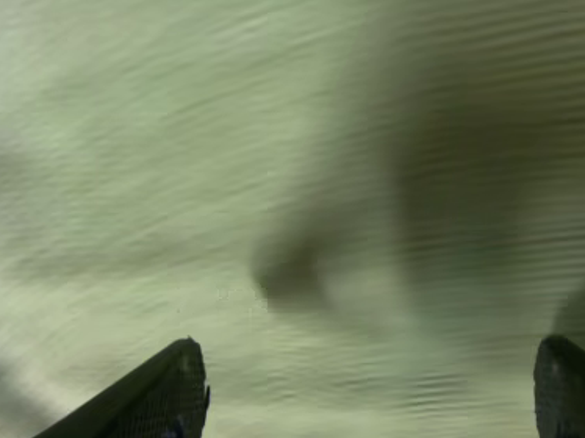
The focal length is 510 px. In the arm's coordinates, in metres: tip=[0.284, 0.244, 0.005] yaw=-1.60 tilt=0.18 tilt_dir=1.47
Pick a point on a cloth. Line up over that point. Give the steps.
Cloth: pixel (133, 66)
Where the gripper would land: (378, 315)
Offset right in the image ≈ -0.049 m
Offset up in the image ≈ 0.053 m
Image right, in the arm's axes = (cos(yaw), sin(yaw)) = (cos(-1.60), sin(-1.60)) = (-0.029, -1.000)
Image up, in the arm's axes = (-sin(yaw), cos(yaw)) = (1.000, -0.029)
Move = offset right × image right + offset up × image up = -0.049 × (-0.029, -1.000) + 0.053 × (1.000, -0.029) = (0.054, 0.047) m
Target = tip + move = (0.284, 0.244) + (0.054, 0.047) = (0.338, 0.291) m
Length of the move = √(0.054² + 0.047²) = 0.072 m
Lined up before the move (within 0.02 m)? 0.072 ≥ 0.02, so no
